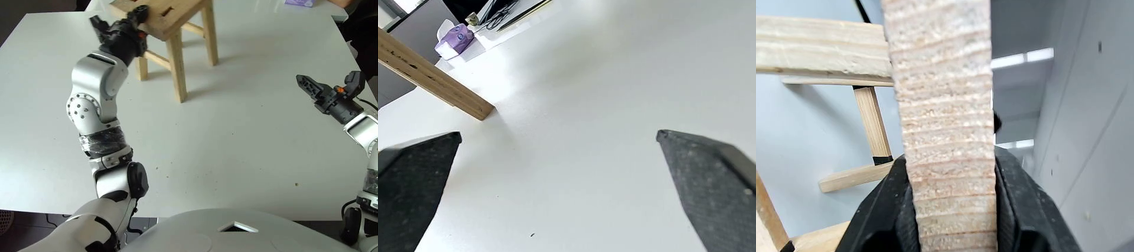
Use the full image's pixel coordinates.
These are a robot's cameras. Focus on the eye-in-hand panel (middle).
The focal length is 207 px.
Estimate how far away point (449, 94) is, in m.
0.311
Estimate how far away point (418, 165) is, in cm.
6.9
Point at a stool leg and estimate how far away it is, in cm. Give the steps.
Position in the image: (419, 78)
Opposite edges: (409, 80), (424, 58)
Apparent span = sqrt((424 - 409)^2 + (80 - 58)^2) = 27 px
True span: about 3.5 cm
Depth = focal length * true span / apparent span = 207 * 3.5 / 27 = 26.8 cm
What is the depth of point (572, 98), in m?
0.271
